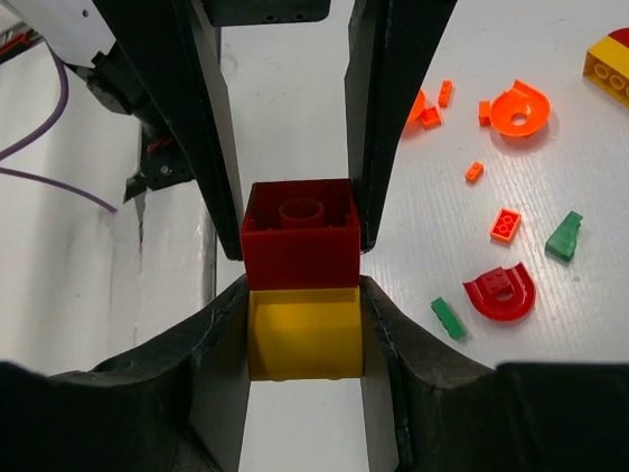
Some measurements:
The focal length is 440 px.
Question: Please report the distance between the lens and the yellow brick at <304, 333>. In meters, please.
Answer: around 0.12 meters

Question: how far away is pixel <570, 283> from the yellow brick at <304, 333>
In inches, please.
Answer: around 11 inches

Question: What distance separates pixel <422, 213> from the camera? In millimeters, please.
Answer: around 391 millimeters

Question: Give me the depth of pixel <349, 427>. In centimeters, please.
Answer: around 35 centimeters

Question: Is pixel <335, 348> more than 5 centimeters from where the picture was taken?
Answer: yes

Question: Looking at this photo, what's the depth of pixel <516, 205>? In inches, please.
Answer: around 14 inches

